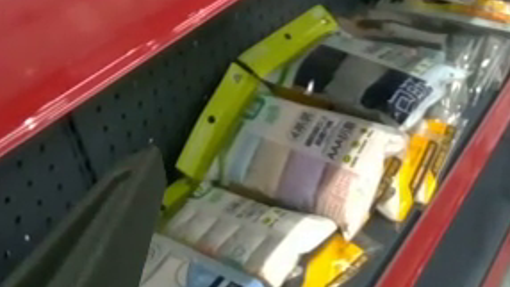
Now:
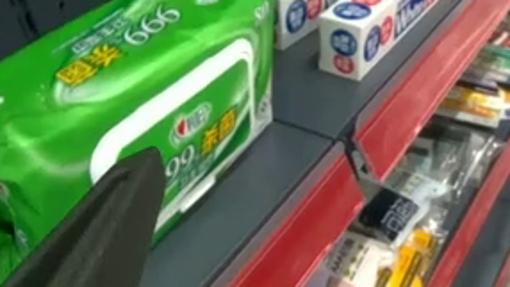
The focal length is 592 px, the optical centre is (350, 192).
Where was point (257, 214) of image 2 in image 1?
out of view
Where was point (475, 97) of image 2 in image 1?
[492, 2]
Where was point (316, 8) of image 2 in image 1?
out of view
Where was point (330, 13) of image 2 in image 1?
out of view
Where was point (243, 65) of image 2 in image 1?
out of view
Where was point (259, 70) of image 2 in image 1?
out of view
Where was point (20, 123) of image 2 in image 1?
out of view
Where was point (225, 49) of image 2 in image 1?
out of view
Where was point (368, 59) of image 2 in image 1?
out of view
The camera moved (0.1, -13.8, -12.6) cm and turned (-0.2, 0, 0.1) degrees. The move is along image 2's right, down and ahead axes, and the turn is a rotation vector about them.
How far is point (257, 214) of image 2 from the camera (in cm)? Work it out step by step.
In image 1: out of view, so can't triangulate
Depth ≈ 33.8 cm
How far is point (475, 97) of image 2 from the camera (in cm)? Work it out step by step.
In image 1: (492, 2)
Lens distortion: small
With the camera's turn undone = (492, 2) rotated by (0.2, 0, -0.1) degrees = (492, -1)
Disparity in y = -1 - 97 = -98 px
Pixels from centre = -1 - 192 = -193 px
Depth = (focal length * move down - pixels from centre * move ahead) / disparity = (592 * (-13.8) - (-193) * (-12.6)) / (-98) = (-8169.6 - 2431.8) / (-98) = -10601.4 / (-98) = 108.2 cm
